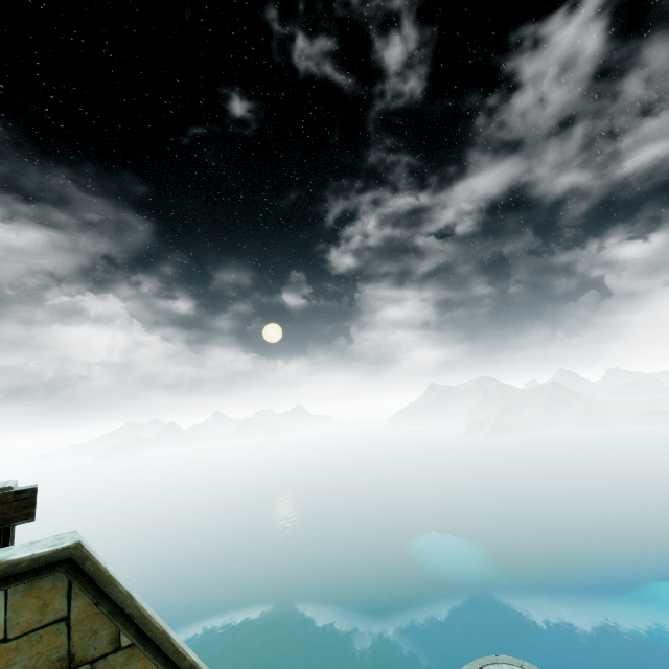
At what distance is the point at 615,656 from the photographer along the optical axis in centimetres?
5219

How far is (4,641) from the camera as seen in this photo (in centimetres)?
409

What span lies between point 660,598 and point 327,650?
196 ft

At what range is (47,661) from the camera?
4.28 meters

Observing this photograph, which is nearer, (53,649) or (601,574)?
(53,649)

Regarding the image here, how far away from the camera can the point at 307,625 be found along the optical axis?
71.4m

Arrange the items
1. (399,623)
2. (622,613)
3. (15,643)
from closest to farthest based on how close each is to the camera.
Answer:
(15,643)
(622,613)
(399,623)

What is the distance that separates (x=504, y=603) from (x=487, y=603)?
3235 mm

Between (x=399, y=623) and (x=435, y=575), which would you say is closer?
(x=399, y=623)

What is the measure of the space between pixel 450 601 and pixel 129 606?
8906 centimetres

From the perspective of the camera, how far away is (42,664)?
4.24 m

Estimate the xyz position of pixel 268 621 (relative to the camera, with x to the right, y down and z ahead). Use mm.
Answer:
(-14288, 61763, 72000)

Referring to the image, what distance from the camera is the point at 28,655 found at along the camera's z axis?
4184 millimetres

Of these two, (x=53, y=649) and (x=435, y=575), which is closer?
(x=53, y=649)

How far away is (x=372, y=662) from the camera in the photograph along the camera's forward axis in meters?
61.4

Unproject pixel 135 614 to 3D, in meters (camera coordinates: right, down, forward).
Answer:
(-2.89, 4.06, 4.86)

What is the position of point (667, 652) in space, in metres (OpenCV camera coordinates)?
(49.58, 47.40, 49.81)

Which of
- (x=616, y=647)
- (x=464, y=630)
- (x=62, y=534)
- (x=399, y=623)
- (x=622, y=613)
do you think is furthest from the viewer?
(x=399, y=623)

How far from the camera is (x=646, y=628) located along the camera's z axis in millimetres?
53625

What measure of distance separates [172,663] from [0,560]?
2867 millimetres

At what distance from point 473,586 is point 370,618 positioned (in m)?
23.1

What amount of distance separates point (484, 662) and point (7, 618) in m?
36.1

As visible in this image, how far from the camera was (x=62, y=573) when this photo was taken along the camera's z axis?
4.54 meters
